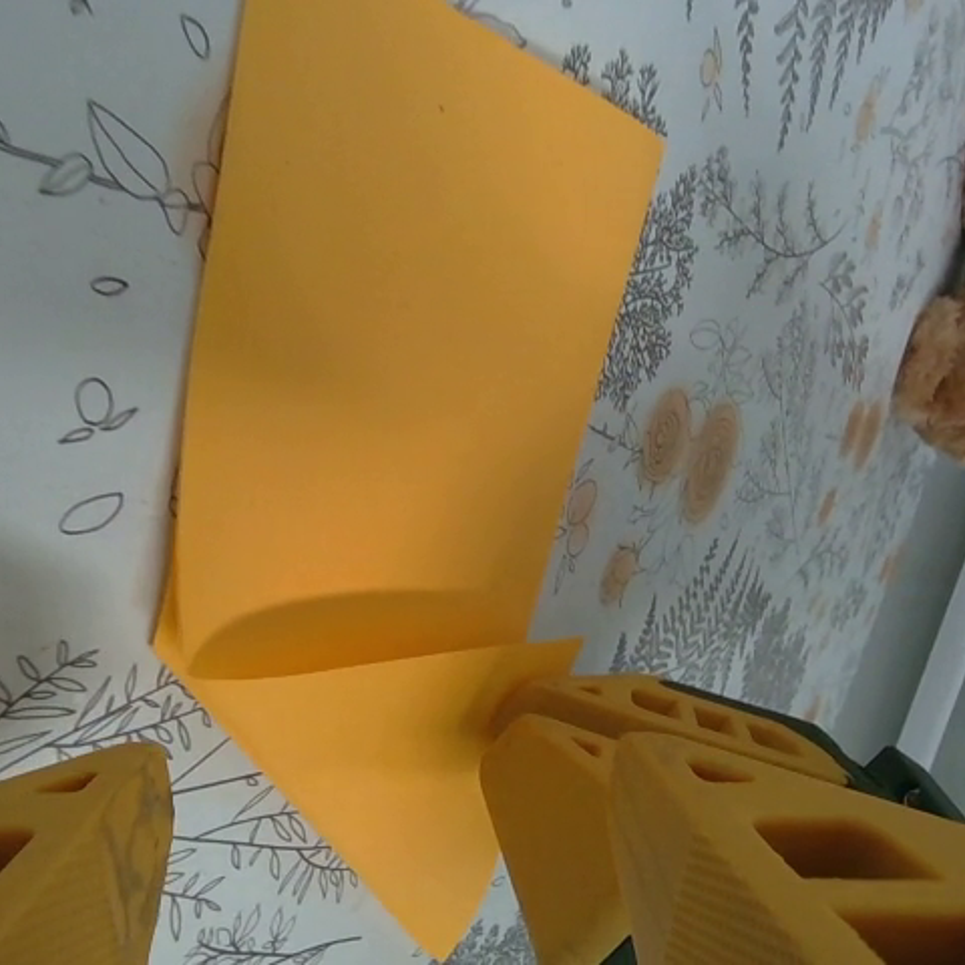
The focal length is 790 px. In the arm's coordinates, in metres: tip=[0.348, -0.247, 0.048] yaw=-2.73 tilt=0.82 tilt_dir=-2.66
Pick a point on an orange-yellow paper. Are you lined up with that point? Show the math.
Orange-yellow paper: at (433, 202)
Going straight down, the gripper lands at: (212, 661)
Error right in the image ≈ 0.048 m
Error up in the image ≈ 0.062 m
Image right, in the arm's axes = (cos(yaw), sin(yaw)) = (cos(-2.73), sin(-2.73)) = (-0.916, -0.400)
Image up, in the arm's axes = (-sin(yaw), cos(yaw)) = (0.400, -0.916)
Move = error right × image right + error up × image up = 0.048 × (-0.916, -0.400) + 0.062 × (0.400, -0.916) = (-0.019, -0.076) m
Goal = tip + move = (0.348, -0.247) + (-0.019, -0.076) = (0.329, -0.323) m
Length of the move = √((-0.019)² + (-0.076)²) = 0.078 m
Lined up (within 0.02 m)? 0.078 ≥ 0.02, so no
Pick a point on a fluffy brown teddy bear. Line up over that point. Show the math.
Fluffy brown teddy bear: at (959, 382)
Going straight down, the gripper lands at: (212, 661)
Error right in the image ≈ 0.437 m
Error up in the image ≈ -0.044 m (measured parallel to the ground, though from here the point appears above the landing spot)
Image right, in the arm's axes = (cos(yaw), sin(yaw)) = (cos(-2.73), sin(-2.73)) = (-0.916, -0.400)
Image up, in the arm's axes = (-sin(yaw), cos(yaw)) = (0.400, -0.916)
Move = error right × image right + error up × image up = 0.437 × (-0.916, -0.400) + (-0.044) × (0.400, -0.916) = (-0.418, -0.134) m
Goal = tip + move = (0.348, -0.247) + (-0.418, -0.134) = (-0.070, -0.381) m
Length of the move = √((-0.418)² + (-0.134)²) = 0.439 m
Already lined up (within 0.02 m)? 0.439 ≥ 0.02, so no
